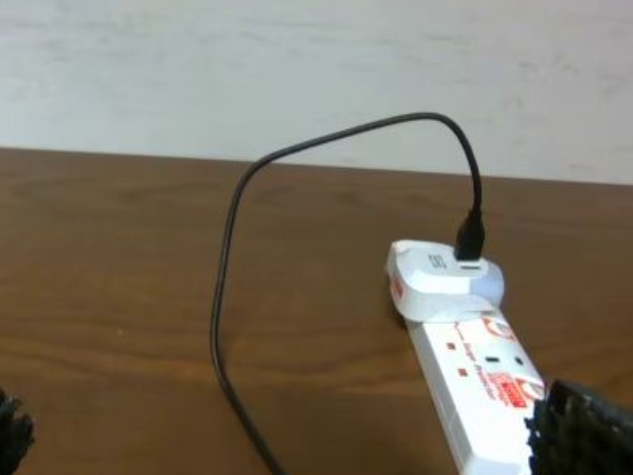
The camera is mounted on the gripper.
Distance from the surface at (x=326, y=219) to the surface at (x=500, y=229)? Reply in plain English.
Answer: Estimated: 6.6 inches.
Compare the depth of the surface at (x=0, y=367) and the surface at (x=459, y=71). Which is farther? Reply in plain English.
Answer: Probably the surface at (x=459, y=71).
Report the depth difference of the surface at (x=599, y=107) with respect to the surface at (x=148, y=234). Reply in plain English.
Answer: By about 6.0 inches.
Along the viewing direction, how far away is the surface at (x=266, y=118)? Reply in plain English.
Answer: It's roughly 22.7 inches from the lens.
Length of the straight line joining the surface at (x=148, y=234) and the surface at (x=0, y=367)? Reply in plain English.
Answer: The distance is about 6.8 inches.
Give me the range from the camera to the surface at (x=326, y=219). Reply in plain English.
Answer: Depth: 19.7 inches.
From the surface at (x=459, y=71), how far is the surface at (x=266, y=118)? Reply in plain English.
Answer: Estimated: 8.2 inches.
